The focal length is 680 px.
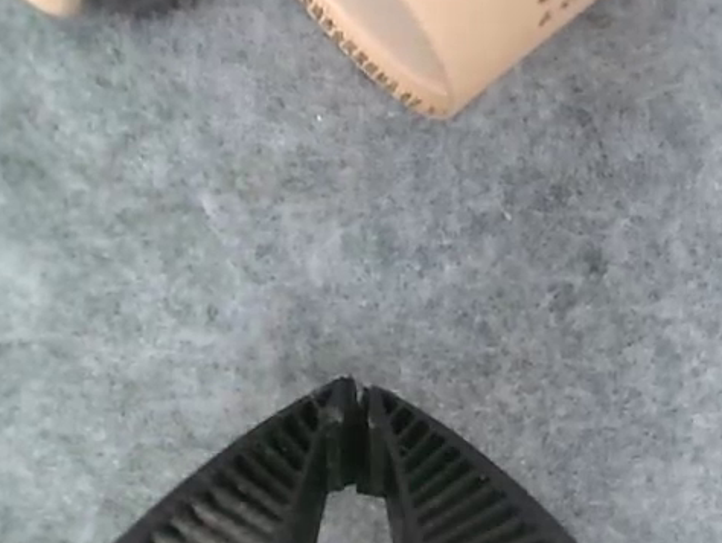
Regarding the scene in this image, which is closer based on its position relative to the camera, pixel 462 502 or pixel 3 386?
pixel 462 502

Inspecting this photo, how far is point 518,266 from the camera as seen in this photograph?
141 mm

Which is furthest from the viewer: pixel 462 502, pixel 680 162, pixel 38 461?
pixel 680 162

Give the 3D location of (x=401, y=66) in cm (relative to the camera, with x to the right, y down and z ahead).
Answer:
(0.8, -4.0, 13.6)

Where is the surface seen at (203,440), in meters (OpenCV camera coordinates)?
(-0.029, 0.032, 0.130)

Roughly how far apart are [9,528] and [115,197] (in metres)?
0.062

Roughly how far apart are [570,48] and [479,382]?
2.92 inches

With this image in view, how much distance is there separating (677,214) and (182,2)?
0.365 ft

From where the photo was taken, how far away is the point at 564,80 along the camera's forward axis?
0.146 metres

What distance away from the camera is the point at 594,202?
0.145 m

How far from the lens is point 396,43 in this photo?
0.445ft

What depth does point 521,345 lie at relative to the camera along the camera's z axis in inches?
5.50

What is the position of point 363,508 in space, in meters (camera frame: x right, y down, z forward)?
(0.000, 0.046, 0.131)

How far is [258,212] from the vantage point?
0.136 m

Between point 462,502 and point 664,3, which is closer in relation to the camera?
point 462,502

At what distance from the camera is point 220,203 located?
0.443 feet

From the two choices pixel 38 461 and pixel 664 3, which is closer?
pixel 38 461

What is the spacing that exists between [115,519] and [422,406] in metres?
0.060

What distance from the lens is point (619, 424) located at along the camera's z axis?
0.141 metres

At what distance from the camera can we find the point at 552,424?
0.139 m

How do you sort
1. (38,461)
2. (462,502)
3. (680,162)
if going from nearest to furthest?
1. (462,502)
2. (38,461)
3. (680,162)

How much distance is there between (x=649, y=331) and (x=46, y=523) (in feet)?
0.406

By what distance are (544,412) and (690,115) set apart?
74 millimetres
